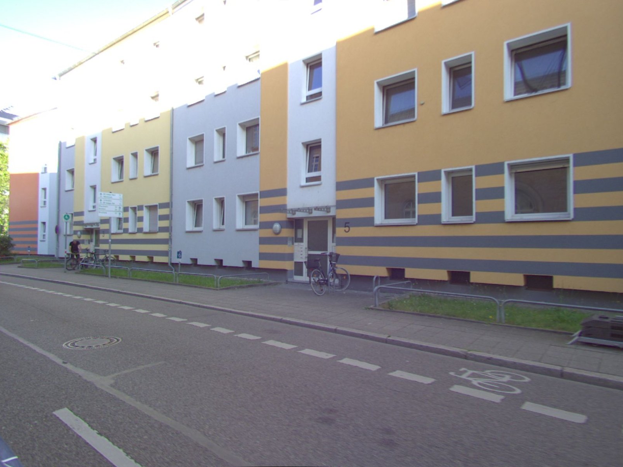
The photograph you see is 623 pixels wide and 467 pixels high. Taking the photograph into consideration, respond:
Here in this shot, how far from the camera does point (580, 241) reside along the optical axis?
843 cm

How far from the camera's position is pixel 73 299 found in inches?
392

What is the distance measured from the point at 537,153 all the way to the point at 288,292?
22.6ft

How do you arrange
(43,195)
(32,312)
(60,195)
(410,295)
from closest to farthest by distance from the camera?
(32,312) < (410,295) < (60,195) < (43,195)

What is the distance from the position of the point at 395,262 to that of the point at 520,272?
9.81 feet

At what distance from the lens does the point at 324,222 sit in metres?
12.9

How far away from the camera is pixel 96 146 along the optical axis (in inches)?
861

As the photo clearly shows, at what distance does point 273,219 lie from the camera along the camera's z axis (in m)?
13.7

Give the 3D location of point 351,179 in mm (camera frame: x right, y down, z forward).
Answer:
(1187, -1590, 11778)

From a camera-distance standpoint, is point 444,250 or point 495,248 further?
point 444,250

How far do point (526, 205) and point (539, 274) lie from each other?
1578 mm

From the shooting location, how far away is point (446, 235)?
10096 millimetres

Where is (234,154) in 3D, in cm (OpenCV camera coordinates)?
(-302, -303, 1505)

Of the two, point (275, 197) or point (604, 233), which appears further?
point (275, 197)

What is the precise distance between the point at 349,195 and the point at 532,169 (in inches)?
186

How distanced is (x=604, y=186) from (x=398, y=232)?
4.48 metres

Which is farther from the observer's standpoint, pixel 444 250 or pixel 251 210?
pixel 251 210

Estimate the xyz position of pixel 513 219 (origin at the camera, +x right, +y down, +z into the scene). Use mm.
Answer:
(4589, -313, 9181)

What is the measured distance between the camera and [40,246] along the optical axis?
1219 inches

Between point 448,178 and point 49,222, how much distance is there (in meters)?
32.0

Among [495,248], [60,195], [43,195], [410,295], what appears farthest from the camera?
[43,195]

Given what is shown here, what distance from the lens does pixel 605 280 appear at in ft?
26.9

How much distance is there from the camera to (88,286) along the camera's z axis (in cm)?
1320
